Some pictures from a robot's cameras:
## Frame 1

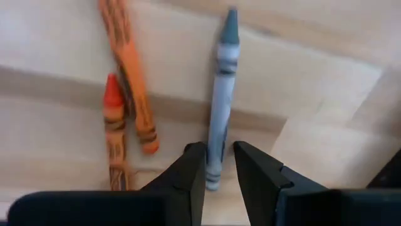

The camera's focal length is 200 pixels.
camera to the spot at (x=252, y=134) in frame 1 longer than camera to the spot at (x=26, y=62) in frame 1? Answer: Yes.
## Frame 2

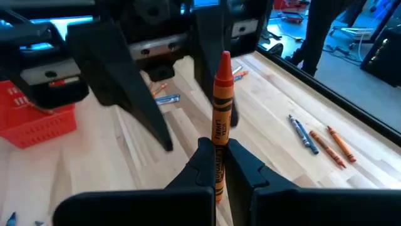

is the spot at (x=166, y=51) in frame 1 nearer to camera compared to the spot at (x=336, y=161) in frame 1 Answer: Yes.
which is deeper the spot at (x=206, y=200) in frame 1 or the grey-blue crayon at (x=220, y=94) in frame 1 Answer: The spot at (x=206, y=200) in frame 1.
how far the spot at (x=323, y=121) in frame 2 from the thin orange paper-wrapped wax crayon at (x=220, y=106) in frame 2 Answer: 46.0 cm.
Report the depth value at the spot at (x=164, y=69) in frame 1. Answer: 8.2 cm.
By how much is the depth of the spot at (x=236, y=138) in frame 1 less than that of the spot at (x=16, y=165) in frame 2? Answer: 21.9 cm.
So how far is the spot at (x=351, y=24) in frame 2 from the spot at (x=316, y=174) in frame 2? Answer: 413.3 cm.
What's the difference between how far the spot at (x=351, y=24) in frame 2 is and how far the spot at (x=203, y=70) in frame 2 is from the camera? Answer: 327.0 cm.
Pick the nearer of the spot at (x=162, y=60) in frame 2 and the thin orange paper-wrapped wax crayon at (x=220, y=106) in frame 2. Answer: The thin orange paper-wrapped wax crayon at (x=220, y=106) in frame 2.
